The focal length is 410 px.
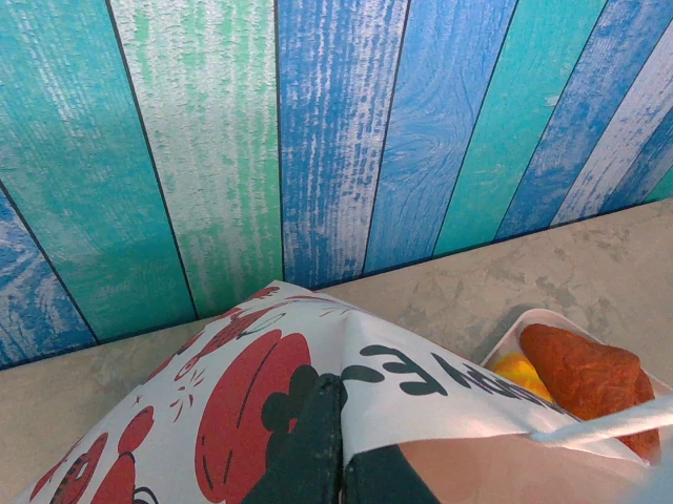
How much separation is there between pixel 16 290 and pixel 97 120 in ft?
0.56

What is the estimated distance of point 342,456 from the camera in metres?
0.07

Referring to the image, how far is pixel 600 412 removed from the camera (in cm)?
33.6

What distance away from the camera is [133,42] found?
240 millimetres

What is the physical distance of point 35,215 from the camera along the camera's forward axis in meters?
0.29

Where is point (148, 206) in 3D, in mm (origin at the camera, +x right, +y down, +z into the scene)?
(-149, -36, 320)

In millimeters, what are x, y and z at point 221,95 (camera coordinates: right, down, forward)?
(-81, -109, 281)

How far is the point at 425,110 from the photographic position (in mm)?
355

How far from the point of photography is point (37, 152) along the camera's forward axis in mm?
263

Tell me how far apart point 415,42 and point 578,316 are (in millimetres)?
340

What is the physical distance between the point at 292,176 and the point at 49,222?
0.611 feet

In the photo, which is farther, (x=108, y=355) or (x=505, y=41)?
(x=108, y=355)

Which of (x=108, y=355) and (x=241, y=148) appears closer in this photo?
(x=241, y=148)

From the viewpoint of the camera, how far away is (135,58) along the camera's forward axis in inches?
9.69

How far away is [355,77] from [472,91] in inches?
4.59

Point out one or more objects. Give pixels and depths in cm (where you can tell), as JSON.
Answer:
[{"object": "reddish-brown wedge", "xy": [583, 373], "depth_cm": 35.1}, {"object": "paper bag", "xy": [243, 389]}, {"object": "flat pale square tray", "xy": [523, 324], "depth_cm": 42.8}]

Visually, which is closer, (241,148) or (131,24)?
(131,24)

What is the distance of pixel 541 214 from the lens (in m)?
0.54
